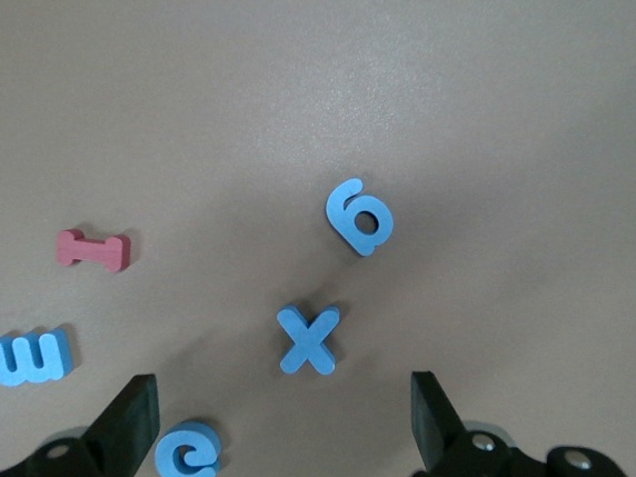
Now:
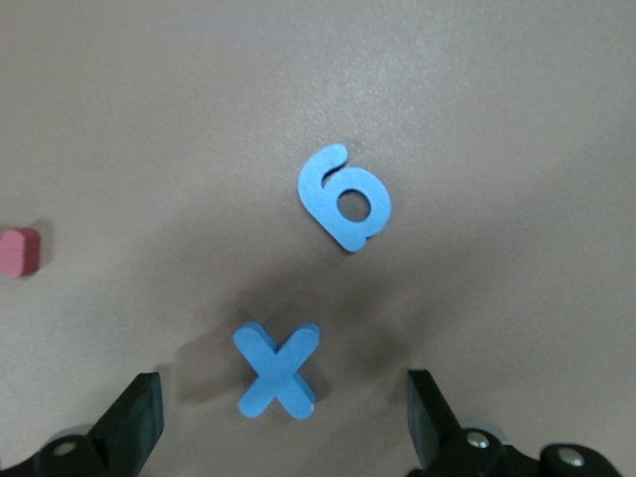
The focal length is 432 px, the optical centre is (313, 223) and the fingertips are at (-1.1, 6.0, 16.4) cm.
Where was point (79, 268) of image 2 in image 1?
[160, 265]
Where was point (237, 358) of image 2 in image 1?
[279, 331]
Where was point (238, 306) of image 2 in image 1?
[279, 293]
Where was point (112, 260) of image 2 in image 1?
[185, 259]
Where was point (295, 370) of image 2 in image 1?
[321, 340]
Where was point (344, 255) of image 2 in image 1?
[358, 257]
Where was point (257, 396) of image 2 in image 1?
[294, 358]
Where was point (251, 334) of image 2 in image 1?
[290, 314]
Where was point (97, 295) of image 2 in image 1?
[174, 284]
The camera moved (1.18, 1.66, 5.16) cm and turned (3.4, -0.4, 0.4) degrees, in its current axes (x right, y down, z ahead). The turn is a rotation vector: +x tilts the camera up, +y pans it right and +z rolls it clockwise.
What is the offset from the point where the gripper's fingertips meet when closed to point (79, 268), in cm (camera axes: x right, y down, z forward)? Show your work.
Same point in image 1: (160, 265)
Lens distortion: small
Corrected for the turn = (160, 265) rotated by (-3.4, 0.4, -0.4) degrees = (163, 292)
Parallax in x = 163 - 79 = 84 px
Pixels from centre = 163 - 313 = -150 px
Depth = (focal length * move right - pixels from centre * move ahead) / parallax = (432 * 1.18 - (-150) * 5.16) / 84 = (509.76 - (-774)) / 84 = 1283.76 / 84 = 15.3 cm
Right of the camera = (x - centre x) * depth / focal length = (79 - 313) * 15.3 / 432 = -8.3 cm
Down from the camera = (y - centre y) * depth / focal length = (268 - 223) * 15.3 / 432 = 1.6 cm
From the fingertips = (right, down, depth) - fingertips = (-8.3, 1.6, 15.3) - (-1.1, 6.0, 16.4) = (-7.2, -4.4, -1.1) cm
Would the fingertips close on that exact spot? no
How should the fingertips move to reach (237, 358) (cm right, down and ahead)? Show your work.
Same point in image 1: (279, 331)
Lens distortion: small
Corrected for the turn = (279, 331) rotated by (-3.4, 0.4, -0.4) degrees = (282, 359)
Parallax in x = 282 - 237 = 45 px
Pixels from centre = 282 - 313 = -31 px
Depth = (focal length * move right - pixels from centre * move ahead) / parallax = (432 * 1.18 - (-31) * 5.16) / 45 = (509.76 - (-159.96)) / 45 = 669.72 / 45 = 14.9 cm
Right of the camera = (x - centre x) * depth / focal length = (237 - 313) * 14.9 / 432 = -2.6 cm
Down from the camera = (y - centre y) * depth / focal length = (358 - 223) * 14.9 / 432 = 4.7 cm
From the fingertips = (right, down, depth) - fingertips = (-2.6, 4.7, 14.9) - (-1.1, 6.0, 16.4) = (-1.5, -1.3, -1.5) cm
Would the fingertips close on that exact spot? maybe
